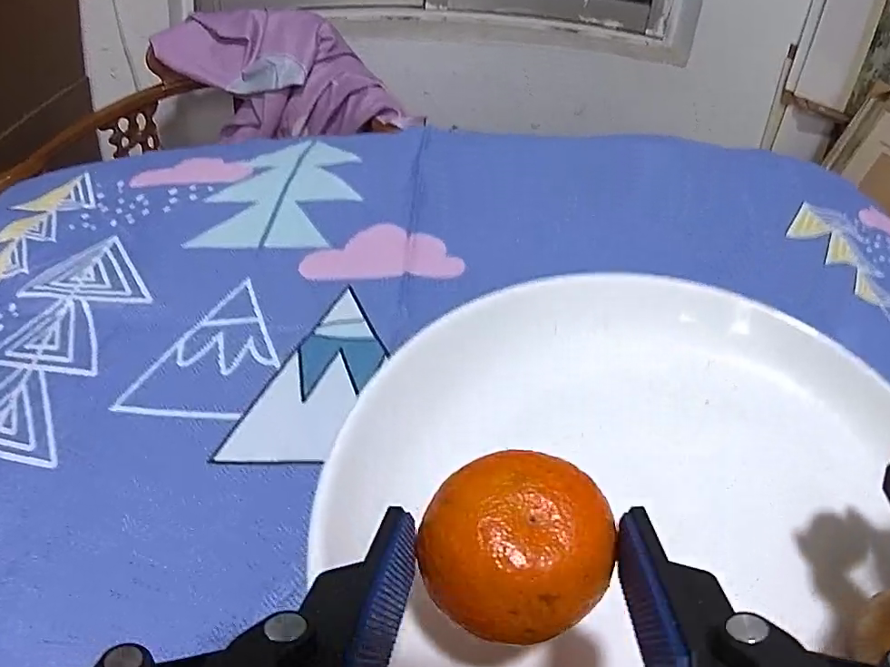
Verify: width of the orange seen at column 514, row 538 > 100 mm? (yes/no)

No

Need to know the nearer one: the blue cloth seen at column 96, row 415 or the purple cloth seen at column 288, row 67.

blue cloth

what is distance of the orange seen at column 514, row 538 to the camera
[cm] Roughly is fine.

11

